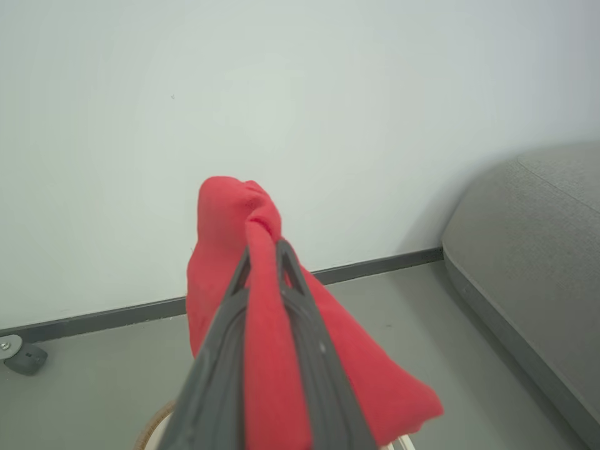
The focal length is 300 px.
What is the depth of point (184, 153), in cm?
41.7
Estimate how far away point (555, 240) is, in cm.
41.7
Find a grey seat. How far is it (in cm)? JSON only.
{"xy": [555, 233], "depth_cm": 41.7}
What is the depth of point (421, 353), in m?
0.570
